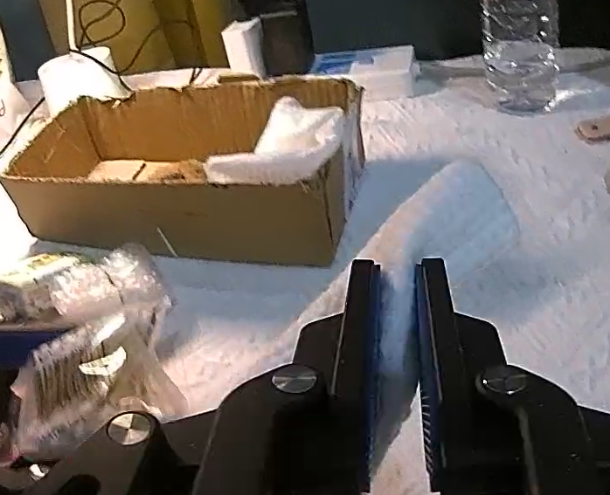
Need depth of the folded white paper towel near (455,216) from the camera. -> 13.3 centimeters
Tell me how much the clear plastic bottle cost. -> I can't tell the bottle's price from the photo.
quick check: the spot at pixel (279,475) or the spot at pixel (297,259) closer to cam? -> the spot at pixel (279,475)
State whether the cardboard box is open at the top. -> Yes, the cardboard box is open at the top.
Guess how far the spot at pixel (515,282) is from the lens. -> 27.9 centimeters
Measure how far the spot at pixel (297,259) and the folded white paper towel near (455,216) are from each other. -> 19.9 centimeters
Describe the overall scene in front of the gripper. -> A black two-jaw gripper reaches over a surface covered in a white, textured sheet, with a white cloth-like item lying just beyond and between its jaws. An open cardboard box holding some white material sits behind on the left, with clear plastic-wrapped items in front of it. A clear plastic bottle stands toward the back on the right.
